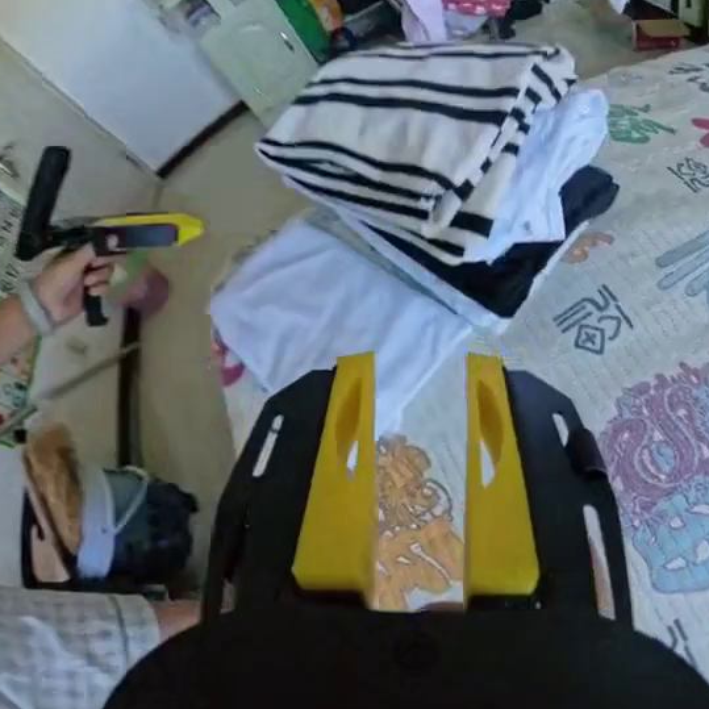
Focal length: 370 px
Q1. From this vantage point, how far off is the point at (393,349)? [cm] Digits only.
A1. 31.4

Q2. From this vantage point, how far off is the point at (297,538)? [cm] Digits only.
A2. 6.7

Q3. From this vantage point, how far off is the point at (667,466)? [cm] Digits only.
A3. 17.4

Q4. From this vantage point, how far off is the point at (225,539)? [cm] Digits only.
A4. 7.0

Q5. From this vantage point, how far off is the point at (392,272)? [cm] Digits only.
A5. 34.5

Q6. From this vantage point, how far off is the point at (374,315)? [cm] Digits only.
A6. 33.8

